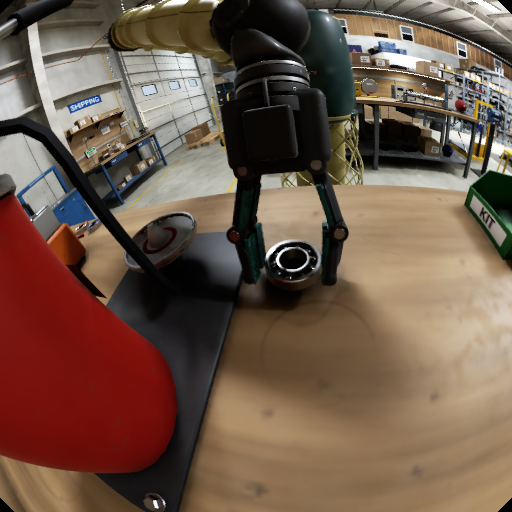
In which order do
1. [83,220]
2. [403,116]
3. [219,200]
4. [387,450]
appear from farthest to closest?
1. [403,116]
2. [83,220]
3. [219,200]
4. [387,450]

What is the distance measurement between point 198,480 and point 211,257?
25.2 cm

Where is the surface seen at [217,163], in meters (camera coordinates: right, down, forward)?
(-0.651, -1.564, 3.316)

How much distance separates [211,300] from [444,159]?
3180 millimetres

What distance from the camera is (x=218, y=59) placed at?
50.4 cm

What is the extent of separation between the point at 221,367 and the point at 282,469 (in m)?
0.107

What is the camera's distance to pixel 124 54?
275.4 centimetres

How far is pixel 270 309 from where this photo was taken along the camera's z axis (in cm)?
20.9

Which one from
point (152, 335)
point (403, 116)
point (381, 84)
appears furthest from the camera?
point (403, 116)

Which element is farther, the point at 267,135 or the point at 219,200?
the point at 219,200

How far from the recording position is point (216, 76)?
7.627m

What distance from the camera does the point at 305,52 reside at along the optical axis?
0.466m

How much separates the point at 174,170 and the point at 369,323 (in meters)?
4.303

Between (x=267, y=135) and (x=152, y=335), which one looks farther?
(x=152, y=335)

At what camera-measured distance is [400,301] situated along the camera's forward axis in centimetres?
17.7

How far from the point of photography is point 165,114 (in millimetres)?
4794

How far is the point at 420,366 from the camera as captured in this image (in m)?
0.127

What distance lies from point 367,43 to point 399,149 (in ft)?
31.703

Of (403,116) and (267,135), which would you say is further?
(403,116)

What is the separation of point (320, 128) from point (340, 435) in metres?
0.226

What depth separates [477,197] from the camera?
8.03 inches

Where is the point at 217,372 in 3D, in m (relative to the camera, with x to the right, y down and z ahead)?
(-0.035, 0.106, 0.171)

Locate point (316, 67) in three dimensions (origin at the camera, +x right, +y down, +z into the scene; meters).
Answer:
(0.206, -0.643, 0.500)
